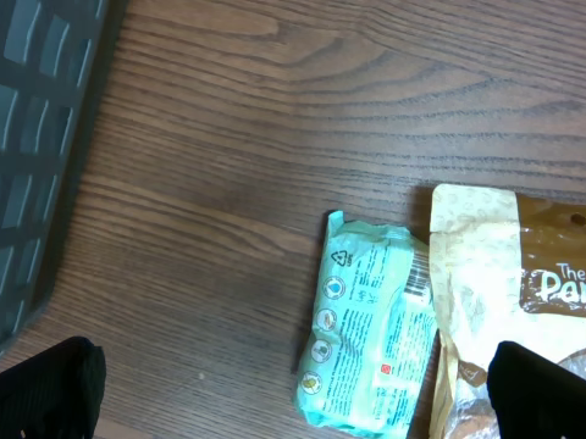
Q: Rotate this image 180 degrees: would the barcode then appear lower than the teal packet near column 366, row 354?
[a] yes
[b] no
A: a
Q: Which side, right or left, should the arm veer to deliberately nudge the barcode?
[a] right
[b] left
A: a
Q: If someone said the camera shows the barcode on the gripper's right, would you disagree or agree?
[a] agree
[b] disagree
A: a
